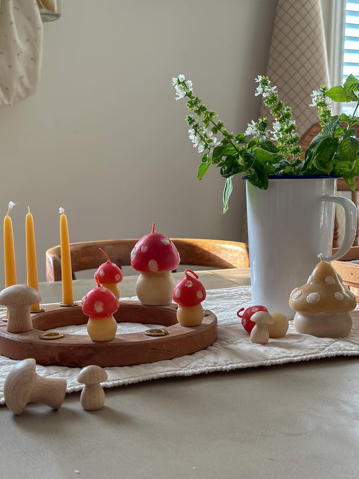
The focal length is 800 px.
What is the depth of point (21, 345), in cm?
78.2
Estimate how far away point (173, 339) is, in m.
0.787
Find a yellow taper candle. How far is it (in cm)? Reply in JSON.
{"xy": [31, 256], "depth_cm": 86.4}
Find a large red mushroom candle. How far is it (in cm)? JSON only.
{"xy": [155, 268], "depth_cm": 89.5}
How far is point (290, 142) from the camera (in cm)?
93.4
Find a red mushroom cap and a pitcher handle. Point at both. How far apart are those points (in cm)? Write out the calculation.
Red mushroom cap: pixel (154, 254), depth ≈ 89.3 cm
Pitcher handle: pixel (348, 224), depth ≈ 90.6 cm
Offset across the image ≈ 22.1 cm
Depth offset = 90.6 - 89.3 = 1.3 cm
Distance = sqrt(offset across the image^2 + depth offset^2) = sqrt(22.1^2 + 1.3^2) = 22.1 cm
